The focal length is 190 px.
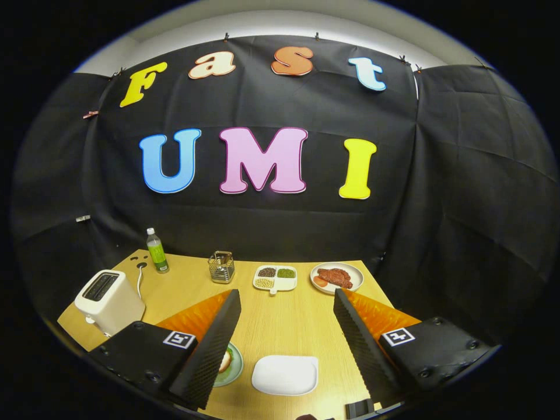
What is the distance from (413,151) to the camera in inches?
28.82

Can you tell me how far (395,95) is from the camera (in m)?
0.64

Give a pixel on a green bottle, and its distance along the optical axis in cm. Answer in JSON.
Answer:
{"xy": [157, 251], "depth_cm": 63.2}

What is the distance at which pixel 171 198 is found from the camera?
76.2 centimetres

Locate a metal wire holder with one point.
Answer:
(221, 267)

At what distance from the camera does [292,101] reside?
662 millimetres

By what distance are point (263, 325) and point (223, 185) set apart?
0.60 m

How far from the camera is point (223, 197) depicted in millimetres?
767

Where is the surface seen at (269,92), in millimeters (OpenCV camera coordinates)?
(-51, -559, 649)

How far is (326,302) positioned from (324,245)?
1.158ft

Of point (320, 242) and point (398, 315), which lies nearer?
point (398, 315)

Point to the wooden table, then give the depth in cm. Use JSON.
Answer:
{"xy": [272, 326], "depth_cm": 42.1}

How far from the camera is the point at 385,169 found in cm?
74.9

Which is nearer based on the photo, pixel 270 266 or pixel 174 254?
pixel 270 266

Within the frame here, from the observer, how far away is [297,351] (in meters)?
0.33

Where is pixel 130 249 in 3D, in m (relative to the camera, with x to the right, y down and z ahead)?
(-0.873, 0.251, 0.838)

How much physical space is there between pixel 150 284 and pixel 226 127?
76.7 centimetres

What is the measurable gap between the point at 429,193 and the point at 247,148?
2.819ft

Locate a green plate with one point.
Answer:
[233, 366]

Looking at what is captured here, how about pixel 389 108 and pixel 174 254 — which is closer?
pixel 389 108

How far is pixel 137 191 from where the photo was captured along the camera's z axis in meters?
0.75

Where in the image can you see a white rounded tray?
(284,375)

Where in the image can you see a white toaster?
(108, 301)
